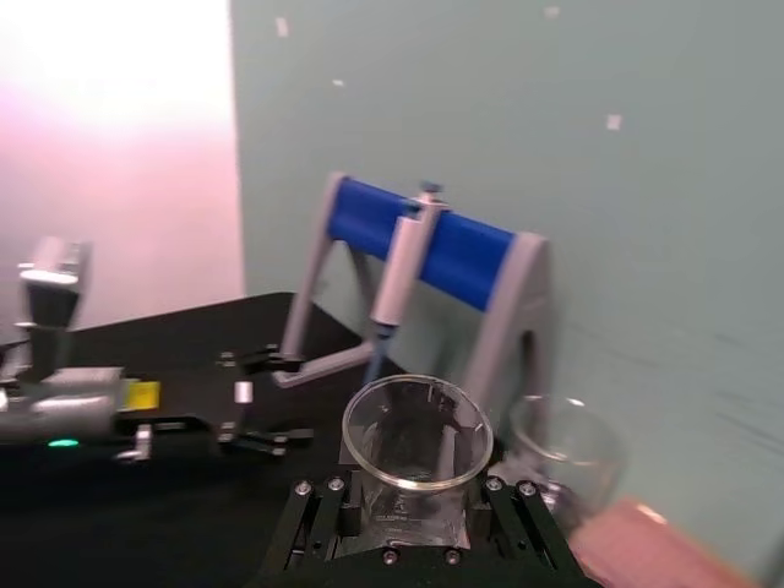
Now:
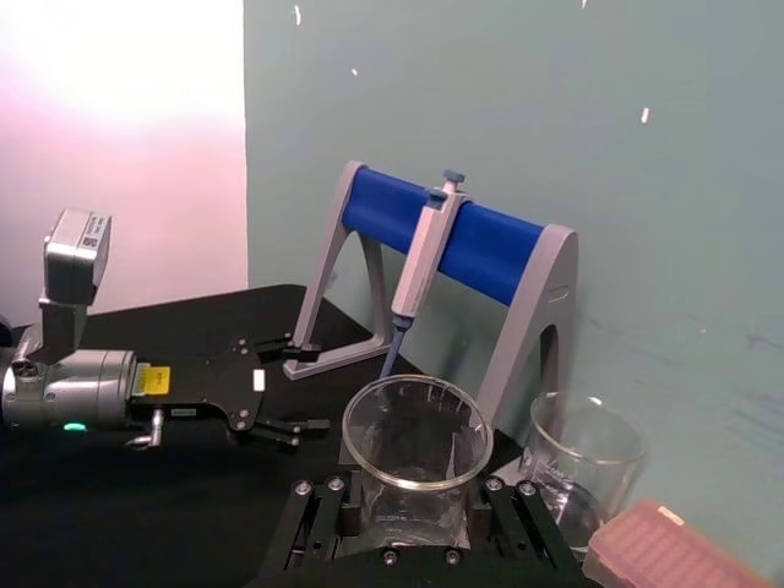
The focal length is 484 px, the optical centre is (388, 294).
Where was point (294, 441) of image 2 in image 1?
[277, 451]
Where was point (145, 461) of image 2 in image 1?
[137, 473]
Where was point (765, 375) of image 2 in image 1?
[735, 374]
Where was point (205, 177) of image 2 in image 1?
[194, 188]
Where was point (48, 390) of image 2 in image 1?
[35, 408]
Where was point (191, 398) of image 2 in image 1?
[178, 412]
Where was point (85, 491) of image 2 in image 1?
[76, 506]
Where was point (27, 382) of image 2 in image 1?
[14, 402]
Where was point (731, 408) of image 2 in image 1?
[706, 407]
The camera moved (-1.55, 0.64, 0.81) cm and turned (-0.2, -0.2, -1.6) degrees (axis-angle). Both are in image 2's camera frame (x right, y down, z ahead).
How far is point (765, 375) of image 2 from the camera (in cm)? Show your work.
Same point in image 1: (735, 374)
Lens distortion: small
Corrected for the turn = (735, 374) rotated by (0.2, 0.2, 1.6) degrees = (735, 382)
Disparity in x = 735 - 765 = -30 px
Pixels from centre = 735 - 388 = 347 px
Depth = (focal length × move right - pixels from centre × move ahead) / disparity = (484 × (-1.55) - 347 × 0.81) / (-30) = (-750.2 - 281.07) / (-30) = -1031.27 / (-30) = 34.4 cm
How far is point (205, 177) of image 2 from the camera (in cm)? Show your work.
Same point in image 1: (194, 188)
Lens distortion: small
Corrected for the turn = (194, 188) rotated by (0.2, 0.2, 1.6) degrees = (199, 181)
Disparity in x = 199 - 205 = -6 px, too small to triangulate
Depth by eye ≈ 101.4 cm
